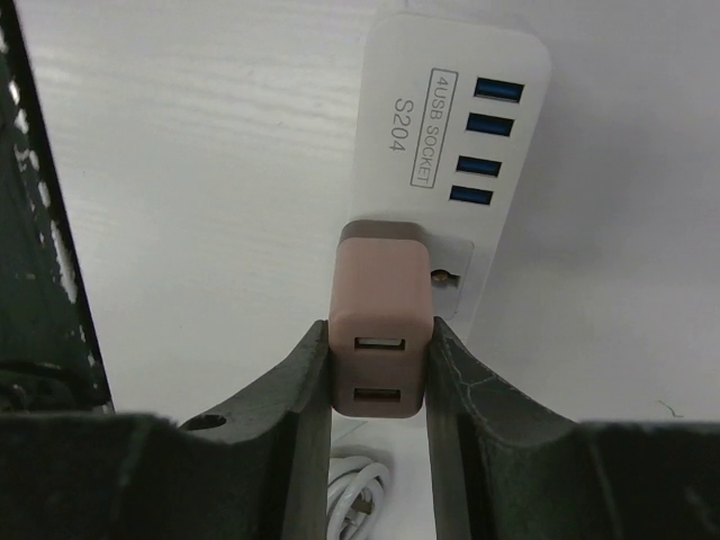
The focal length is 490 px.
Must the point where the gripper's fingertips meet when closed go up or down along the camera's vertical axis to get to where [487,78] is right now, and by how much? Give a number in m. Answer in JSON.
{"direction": "up", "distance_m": 0.067}

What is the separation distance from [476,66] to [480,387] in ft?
0.268

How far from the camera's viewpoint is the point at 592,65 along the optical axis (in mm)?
167

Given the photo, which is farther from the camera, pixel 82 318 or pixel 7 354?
pixel 7 354

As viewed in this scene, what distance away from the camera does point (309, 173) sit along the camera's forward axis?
0.207 m

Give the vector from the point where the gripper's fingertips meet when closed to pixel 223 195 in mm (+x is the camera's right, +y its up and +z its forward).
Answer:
(-67, 51, 70)

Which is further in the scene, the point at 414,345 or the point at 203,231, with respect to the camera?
the point at 203,231

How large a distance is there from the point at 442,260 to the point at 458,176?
0.098 feet

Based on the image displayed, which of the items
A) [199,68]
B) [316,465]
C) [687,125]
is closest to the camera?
[316,465]

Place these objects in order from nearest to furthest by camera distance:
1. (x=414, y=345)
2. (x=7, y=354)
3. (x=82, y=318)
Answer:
(x=414, y=345) < (x=82, y=318) < (x=7, y=354)

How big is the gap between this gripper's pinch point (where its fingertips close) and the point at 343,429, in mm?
150

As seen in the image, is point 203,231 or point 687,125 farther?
point 203,231

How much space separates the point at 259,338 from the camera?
257 millimetres

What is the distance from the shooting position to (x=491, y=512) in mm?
59

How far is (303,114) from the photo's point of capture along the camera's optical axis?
19.5 centimetres

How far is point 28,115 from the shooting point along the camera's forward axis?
21.9cm

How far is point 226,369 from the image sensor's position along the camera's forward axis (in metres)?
0.272

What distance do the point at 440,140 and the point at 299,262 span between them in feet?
0.369

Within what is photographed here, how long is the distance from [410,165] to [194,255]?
0.455 ft

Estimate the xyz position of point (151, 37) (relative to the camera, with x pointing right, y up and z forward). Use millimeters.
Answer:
(-80, 90, 191)

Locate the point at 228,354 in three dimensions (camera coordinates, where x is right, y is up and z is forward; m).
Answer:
(-0.071, -0.046, 0.267)

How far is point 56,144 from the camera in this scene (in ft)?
0.730

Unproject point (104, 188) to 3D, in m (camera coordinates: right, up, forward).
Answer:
(-0.118, 0.038, 0.229)

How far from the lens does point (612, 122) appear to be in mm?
174

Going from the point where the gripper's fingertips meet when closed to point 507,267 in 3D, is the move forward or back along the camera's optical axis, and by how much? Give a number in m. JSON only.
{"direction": "forward", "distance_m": 0.061}

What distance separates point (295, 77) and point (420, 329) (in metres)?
0.119

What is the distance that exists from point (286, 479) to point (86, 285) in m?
0.235
